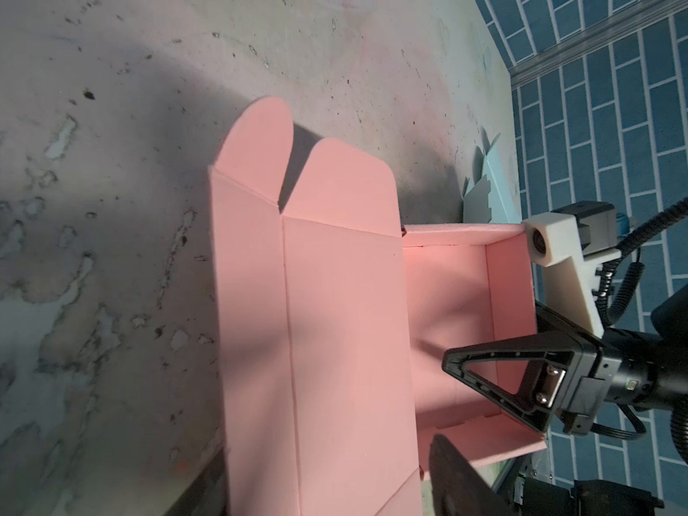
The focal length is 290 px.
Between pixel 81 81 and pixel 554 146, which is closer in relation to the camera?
pixel 81 81

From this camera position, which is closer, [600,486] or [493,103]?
[600,486]

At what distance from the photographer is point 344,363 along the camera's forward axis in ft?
0.450

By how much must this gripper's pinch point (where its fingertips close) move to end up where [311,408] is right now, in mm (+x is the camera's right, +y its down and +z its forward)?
(-10, 0, 27)

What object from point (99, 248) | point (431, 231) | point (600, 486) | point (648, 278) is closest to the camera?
point (99, 248)

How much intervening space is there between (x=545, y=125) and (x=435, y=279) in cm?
70.2

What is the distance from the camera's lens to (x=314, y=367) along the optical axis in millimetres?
123

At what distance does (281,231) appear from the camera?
12.5 centimetres

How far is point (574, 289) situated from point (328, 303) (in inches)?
7.50

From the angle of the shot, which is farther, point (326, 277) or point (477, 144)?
point (477, 144)

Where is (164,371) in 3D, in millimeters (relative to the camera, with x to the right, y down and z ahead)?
(-73, 43, 112)

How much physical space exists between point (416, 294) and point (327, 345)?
12.1 centimetres

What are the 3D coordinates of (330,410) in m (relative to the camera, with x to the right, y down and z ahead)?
(-0.006, 0.064, 0.124)

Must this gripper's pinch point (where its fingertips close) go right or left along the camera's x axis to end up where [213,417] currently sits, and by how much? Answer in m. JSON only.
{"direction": "left", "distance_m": 0.055}

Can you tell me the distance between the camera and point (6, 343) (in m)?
0.083

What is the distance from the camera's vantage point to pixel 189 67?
13.9 cm

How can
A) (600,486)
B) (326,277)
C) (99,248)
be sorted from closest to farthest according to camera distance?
(99,248), (326,277), (600,486)

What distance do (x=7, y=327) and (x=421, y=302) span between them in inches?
8.79

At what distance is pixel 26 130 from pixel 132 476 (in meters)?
0.117

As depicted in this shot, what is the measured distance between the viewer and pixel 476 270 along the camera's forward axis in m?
0.261

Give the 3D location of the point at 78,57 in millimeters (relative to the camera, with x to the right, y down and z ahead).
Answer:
(-97, -68, 108)

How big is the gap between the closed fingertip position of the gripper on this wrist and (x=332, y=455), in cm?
3.5

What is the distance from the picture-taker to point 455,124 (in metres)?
0.407

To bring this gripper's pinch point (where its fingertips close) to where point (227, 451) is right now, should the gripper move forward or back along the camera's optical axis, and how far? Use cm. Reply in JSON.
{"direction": "back", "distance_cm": 1.9}

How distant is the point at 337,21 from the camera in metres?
0.232

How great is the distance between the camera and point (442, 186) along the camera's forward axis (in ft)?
1.144

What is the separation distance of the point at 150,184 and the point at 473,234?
0.678 feet
